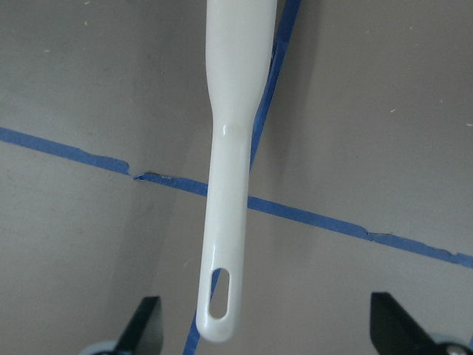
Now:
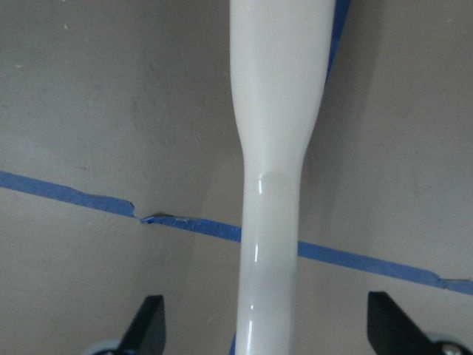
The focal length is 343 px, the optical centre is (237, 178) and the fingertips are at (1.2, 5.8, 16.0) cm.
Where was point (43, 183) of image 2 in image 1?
[57, 144]
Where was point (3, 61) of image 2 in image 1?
[35, 47]
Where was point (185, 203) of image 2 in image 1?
[170, 164]
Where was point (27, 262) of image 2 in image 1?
[38, 211]
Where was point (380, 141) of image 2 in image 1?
[320, 119]
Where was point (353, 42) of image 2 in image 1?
[298, 44]
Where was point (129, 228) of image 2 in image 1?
[124, 184]
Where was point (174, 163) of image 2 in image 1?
[162, 131]
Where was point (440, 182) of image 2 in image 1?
[365, 153]
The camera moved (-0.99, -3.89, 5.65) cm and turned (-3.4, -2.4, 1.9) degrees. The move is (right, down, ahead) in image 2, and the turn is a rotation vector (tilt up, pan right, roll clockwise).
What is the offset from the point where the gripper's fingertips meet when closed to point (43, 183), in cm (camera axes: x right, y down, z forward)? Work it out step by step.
In image 1: (57, 144)
Lens distortion: small
Corrected for the turn = (57, 144) rotated by (3.4, 2.4, -1.9) degrees = (72, 130)
Disparity in y = 130 - 183 = -53 px
Pixels from centre = 130 - 178 = -48 px
Depth = (focal length * move down - pixels from centre * move ahead) / disparity = (343 * (-3.89) - (-48) * 5.65) / (-53) = (-1334.27 - (-271.2)) / (-53) = -1063.07 / (-53) = 20.1 cm
Right of the camera = (x - centre x) * depth / focal length = (43 - 237) * 20.1 / 343 = -11.4 cm
Down from the camera = (y - centre y) * depth / focal length = (183 - 178) * 20.1 / 343 = 0.3 cm
Offset = (right, down, depth) - fingertips = (-11.4, 0.3, 20.1) - (1.2, 5.8, 16.0) = (-12.6, -5.5, 4.1) cm
Is that point where the fingertips would close? no
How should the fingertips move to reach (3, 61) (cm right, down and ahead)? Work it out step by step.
In image 1: (35, 47)
Lens distortion: small
Corrected for the turn = (35, 47) rotated by (3.4, 2.4, -1.9) degrees = (45, 33)
Disparity in x = 45 - 3 = 42 px
Pixels from centre = 45 - 237 = -192 px
Depth = (focal length * move right - pixels from centre * move ahead) / disparity = (343 * (-0.99) - (-192) * 5.65) / 42 = (-339.57 - (-1084.8)) / 42 = 745.23 / 42 = 17.7 cm
Right of the camera = (x - centre x) * depth / focal length = (3 - 237) * 17.7 / 343 = -12.1 cm
Down from the camera = (y - centre y) * depth / focal length = (61 - 178) * 17.7 / 343 = -6.0 cm
Offset = (right, down, depth) - fingertips = (-12.1, -6.0, 17.7) - (1.2, 5.8, 16.0) = (-13.3, -11.8, 1.7) cm
Is that point where the fingertips would close? no
